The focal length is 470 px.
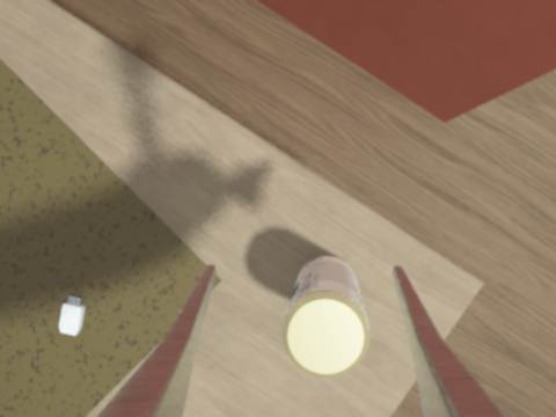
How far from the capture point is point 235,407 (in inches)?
16.74

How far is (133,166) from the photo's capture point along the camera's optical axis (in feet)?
1.38

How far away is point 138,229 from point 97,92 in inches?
4.95

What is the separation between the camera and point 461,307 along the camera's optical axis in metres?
0.40

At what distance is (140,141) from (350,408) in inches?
11.82

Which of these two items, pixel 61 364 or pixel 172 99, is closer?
pixel 172 99

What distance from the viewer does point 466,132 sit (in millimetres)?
1190

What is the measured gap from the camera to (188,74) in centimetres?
126.1

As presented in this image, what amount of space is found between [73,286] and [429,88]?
0.84m

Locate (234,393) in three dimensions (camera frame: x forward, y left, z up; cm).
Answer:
(42.5, 3.9, -16.6)

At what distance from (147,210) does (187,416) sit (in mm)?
191

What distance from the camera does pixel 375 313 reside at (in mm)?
406

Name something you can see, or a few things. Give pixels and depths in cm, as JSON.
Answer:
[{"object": "plug", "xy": [72, 315], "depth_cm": 42.8}, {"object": "can", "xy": [326, 320], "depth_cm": 27.5}]

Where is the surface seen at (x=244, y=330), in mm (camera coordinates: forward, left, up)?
(420, 29, -109)

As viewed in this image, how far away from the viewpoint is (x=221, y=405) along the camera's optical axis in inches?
16.80

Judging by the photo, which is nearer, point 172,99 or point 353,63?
point 172,99

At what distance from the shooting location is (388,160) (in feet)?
3.99
